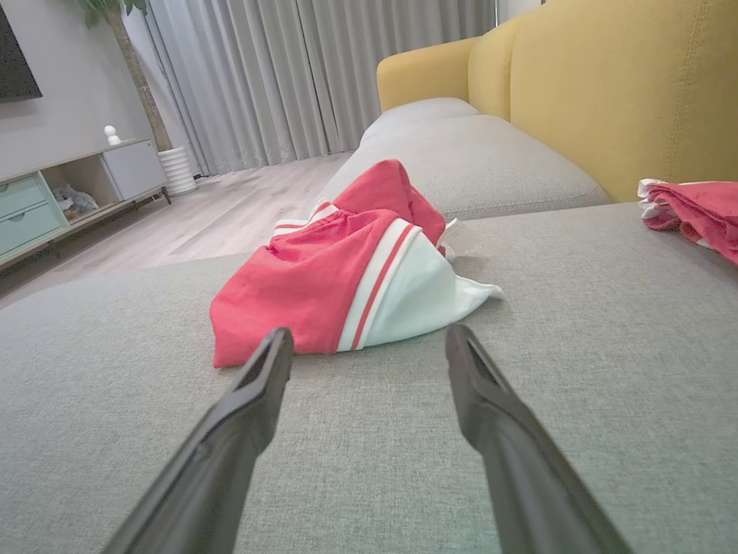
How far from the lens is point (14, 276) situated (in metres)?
1.993

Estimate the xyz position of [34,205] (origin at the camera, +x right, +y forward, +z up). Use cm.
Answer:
(-173.0, 192.1, 37.5)

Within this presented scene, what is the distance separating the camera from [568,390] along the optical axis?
19.8 cm

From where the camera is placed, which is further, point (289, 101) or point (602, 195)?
point (289, 101)

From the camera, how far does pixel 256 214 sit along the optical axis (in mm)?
2197

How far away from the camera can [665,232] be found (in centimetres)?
33.7

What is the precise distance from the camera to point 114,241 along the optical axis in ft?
7.442

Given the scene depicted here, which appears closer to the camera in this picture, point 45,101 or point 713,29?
point 713,29

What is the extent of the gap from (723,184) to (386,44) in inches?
136.89

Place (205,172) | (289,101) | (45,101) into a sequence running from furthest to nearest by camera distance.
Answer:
(205,172) > (289,101) > (45,101)

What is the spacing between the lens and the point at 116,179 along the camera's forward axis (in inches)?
96.63

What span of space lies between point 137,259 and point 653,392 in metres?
2.097

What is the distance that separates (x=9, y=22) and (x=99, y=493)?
3214mm

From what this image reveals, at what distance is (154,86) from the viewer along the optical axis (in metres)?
3.423

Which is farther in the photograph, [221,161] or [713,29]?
[221,161]

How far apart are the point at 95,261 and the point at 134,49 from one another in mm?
1985

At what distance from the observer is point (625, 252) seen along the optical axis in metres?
0.313

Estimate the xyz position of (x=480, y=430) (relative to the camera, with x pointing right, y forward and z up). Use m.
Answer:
(0.024, 0.079, -0.033)

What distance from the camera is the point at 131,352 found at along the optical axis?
0.305 m

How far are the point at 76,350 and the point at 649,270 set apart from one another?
48.1cm

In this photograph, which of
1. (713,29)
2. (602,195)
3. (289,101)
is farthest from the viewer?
(289,101)

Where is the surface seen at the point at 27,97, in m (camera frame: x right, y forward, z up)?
(-1.983, 2.169, 1.047)

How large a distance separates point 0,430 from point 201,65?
4.017 m
